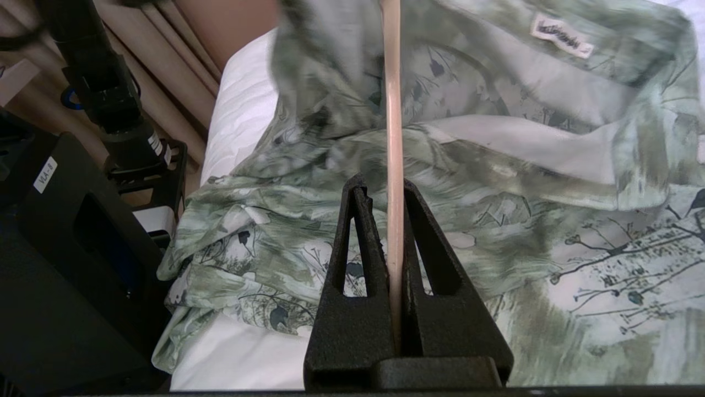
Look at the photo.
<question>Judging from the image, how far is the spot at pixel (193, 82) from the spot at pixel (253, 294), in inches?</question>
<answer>60.2</answer>
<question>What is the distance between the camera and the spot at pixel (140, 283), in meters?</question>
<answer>0.443</answer>
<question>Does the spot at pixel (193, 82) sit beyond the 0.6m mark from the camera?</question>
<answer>yes</answer>
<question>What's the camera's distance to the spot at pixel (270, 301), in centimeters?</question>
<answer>32.3</answer>
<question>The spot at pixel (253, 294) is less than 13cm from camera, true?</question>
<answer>no</answer>
